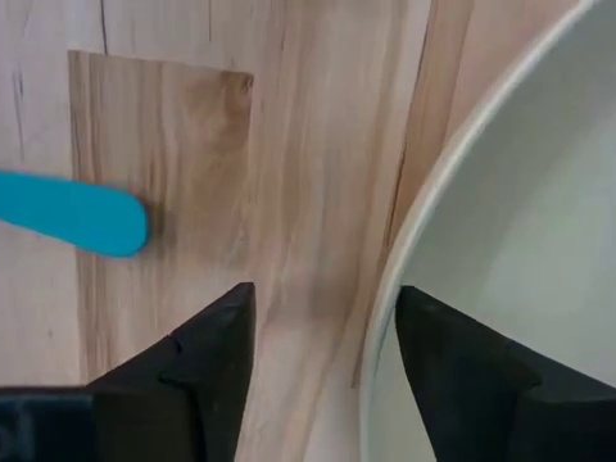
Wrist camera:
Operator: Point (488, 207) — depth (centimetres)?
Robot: 11.3 centimetres
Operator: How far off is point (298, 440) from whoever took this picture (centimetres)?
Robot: 14.5 centimetres
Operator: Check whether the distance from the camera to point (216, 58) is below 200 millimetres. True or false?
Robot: true
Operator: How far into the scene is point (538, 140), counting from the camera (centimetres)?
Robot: 10.9 centimetres
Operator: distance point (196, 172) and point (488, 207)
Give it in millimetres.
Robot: 78 millimetres
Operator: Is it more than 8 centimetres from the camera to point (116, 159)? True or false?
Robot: true
